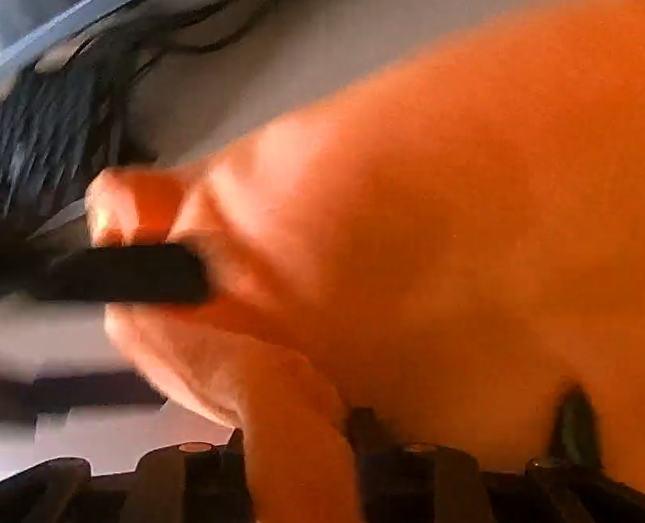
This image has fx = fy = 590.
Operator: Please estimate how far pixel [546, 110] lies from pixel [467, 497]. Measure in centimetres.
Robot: 9.7 centimeters
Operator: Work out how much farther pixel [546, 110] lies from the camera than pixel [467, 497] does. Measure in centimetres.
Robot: 5.7 centimeters
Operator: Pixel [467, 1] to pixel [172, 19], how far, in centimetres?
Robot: 23.4 centimeters
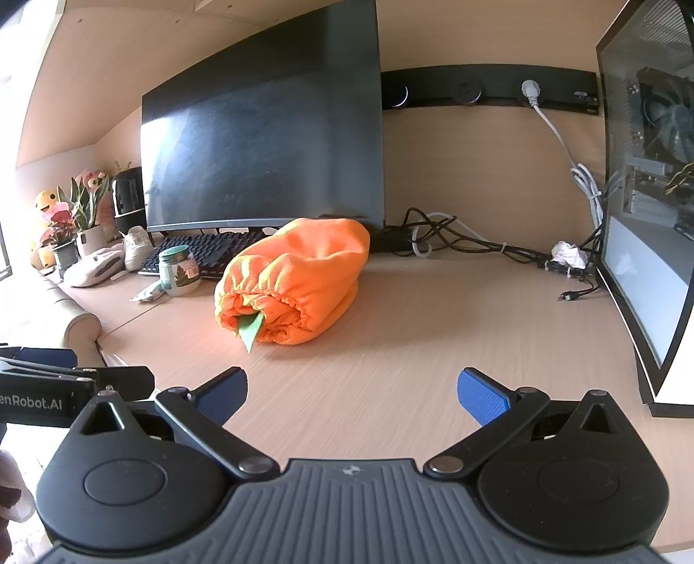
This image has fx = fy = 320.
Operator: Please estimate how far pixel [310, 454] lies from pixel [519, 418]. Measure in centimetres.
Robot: 20.3 centimeters
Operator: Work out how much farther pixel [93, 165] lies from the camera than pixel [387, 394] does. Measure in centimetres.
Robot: 83.4 centimeters
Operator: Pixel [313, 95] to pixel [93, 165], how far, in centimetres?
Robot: 144.0 centimeters
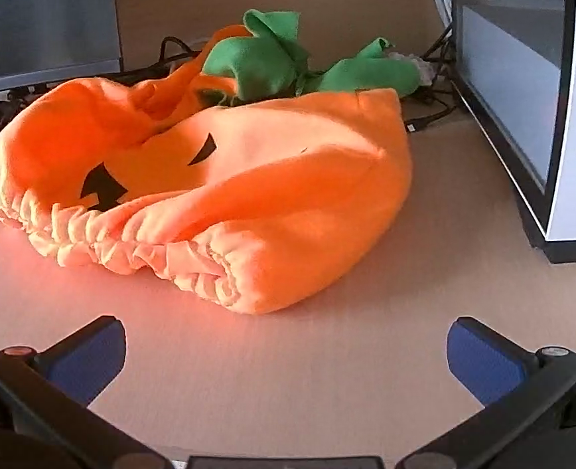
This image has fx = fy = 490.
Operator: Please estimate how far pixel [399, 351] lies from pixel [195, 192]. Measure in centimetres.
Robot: 14.4 centimeters
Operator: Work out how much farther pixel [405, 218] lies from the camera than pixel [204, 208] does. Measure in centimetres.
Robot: 7.7 centimeters
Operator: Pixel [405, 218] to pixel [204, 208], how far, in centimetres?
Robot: 15.4 centimeters
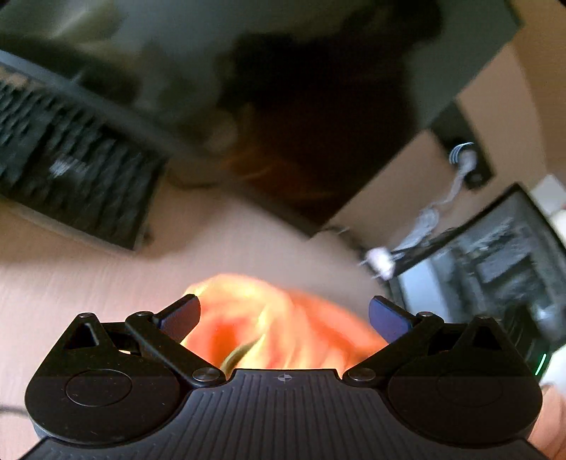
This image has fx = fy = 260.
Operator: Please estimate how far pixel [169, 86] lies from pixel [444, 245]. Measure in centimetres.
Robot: 59.0 centimeters
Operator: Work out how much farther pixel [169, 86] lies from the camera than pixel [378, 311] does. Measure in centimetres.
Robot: 7.5 centimeters
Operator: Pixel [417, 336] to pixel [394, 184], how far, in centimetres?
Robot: 48.6 centimeters
